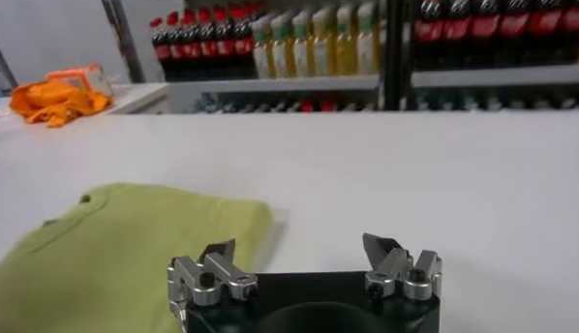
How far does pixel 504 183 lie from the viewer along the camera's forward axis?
0.431m

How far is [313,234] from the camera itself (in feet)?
1.233

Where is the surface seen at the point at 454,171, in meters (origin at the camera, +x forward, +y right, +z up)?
(0.466, 0.243, -0.008)

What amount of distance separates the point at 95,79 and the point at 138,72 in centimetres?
35.1

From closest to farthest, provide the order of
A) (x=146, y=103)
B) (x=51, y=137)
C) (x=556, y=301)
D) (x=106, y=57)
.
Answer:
(x=556, y=301) → (x=51, y=137) → (x=146, y=103) → (x=106, y=57)

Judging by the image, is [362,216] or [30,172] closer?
[362,216]

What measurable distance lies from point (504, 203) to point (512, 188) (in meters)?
0.040

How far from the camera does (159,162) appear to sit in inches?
22.88

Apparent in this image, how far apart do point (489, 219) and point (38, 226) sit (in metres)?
0.592

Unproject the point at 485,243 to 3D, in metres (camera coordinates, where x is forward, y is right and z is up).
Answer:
(0.339, 0.212, -0.083)

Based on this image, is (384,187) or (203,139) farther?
(203,139)

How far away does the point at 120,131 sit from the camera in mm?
736

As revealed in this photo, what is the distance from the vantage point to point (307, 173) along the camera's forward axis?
49.8 centimetres

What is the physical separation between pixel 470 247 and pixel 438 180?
13.3 cm

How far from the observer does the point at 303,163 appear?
0.531 meters

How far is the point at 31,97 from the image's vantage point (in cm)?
87.8

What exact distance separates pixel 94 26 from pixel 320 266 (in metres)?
2.422

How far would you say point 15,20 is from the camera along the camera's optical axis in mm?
2265

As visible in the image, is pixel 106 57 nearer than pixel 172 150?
No

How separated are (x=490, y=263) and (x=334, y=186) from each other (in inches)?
8.37

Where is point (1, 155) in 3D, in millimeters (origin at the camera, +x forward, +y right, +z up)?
(678, -610, 23)

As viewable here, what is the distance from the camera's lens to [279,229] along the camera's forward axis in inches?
15.36

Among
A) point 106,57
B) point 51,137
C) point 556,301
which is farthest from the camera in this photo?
point 106,57
